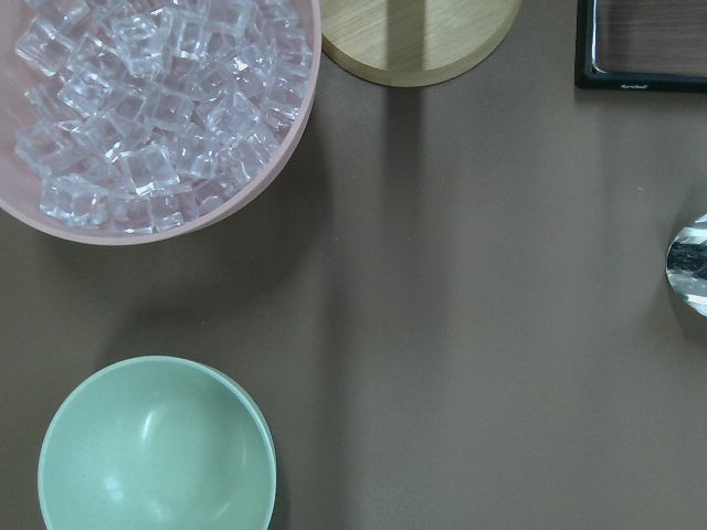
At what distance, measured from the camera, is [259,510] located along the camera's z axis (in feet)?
1.036

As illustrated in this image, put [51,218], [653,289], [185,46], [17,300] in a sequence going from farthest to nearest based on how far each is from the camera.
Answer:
1. [17,300]
2. [653,289]
3. [185,46]
4. [51,218]

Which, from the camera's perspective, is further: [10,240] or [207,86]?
[10,240]

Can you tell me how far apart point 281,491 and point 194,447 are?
65 millimetres

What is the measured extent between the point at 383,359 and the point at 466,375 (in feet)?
0.179

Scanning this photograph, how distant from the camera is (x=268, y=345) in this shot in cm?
34.1

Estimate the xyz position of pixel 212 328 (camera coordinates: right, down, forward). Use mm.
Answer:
(-96, 44, 344)

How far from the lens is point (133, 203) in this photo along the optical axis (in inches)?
10.99

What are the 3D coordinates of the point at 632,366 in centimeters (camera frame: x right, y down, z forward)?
(17.7, 6.6, 32.6)

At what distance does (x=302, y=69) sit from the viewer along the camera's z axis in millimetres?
272

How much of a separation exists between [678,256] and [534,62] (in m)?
0.156

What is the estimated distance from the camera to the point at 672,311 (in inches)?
12.84

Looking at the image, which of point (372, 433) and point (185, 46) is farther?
point (372, 433)

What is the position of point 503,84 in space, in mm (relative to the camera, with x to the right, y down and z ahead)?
(98, -118, 337)

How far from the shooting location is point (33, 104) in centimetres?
30.1

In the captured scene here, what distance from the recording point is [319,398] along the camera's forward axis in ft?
1.107

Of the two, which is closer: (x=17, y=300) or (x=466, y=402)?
(x=466, y=402)

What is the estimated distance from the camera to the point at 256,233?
0.345 metres

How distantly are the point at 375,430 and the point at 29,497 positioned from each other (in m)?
0.246

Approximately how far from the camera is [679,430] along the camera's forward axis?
323 mm

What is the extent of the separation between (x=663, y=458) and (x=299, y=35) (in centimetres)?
33.7

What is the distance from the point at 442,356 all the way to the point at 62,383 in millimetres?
260

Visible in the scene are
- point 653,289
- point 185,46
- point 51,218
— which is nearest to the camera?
point 51,218
